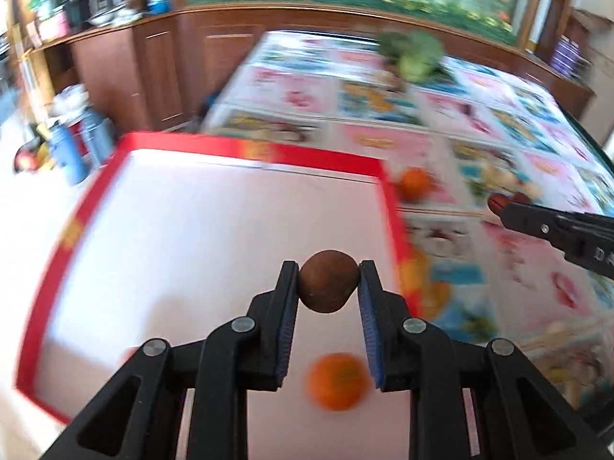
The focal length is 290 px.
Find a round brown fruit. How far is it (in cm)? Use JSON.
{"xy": [328, 279], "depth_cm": 10.6}
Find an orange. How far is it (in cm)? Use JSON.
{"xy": [338, 378], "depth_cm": 13.2}
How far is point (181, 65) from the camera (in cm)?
124.3
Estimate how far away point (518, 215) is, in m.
0.17
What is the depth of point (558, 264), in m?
0.24
